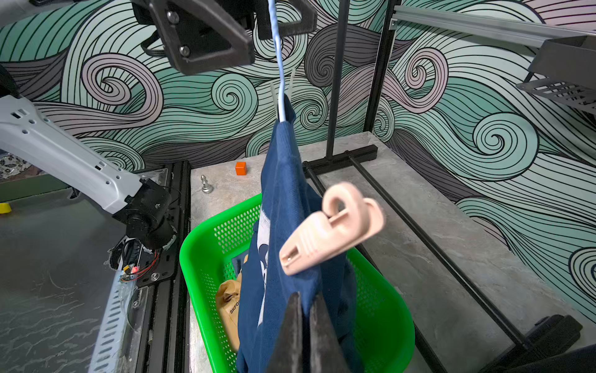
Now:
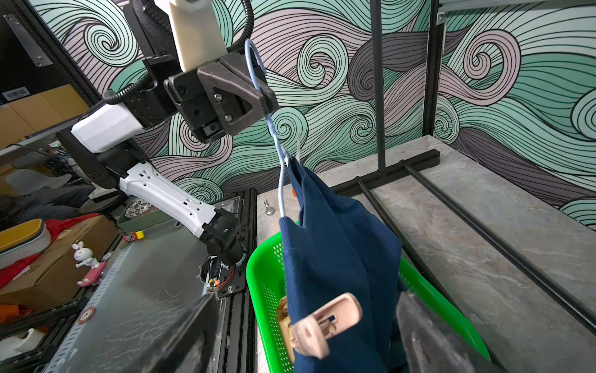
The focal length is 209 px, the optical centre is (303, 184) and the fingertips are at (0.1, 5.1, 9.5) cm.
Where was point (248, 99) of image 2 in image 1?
[228, 38]
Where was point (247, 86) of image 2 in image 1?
[229, 20]
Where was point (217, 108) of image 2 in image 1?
[168, 33]
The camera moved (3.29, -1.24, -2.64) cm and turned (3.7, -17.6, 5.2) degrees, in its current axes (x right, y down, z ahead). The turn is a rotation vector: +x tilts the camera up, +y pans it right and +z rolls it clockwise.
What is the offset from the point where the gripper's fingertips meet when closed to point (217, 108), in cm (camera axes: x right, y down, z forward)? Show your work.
Match in image 1: (168, 33)
Lens distortion: small, but non-square pixels can throw off triangulation
Estimated depth ~ 21.4 cm
Right of the camera ~ -8.8 cm
Down from the camera ~ -7.2 cm
From the fingertips = (right, down, depth) - fingertips = (-8.8, -7.2, 21.4) - (0.1, 5.1, 9.5) = (-8.9, -12.3, 11.9) cm
If I closed now, would that point be between the fingertips? no
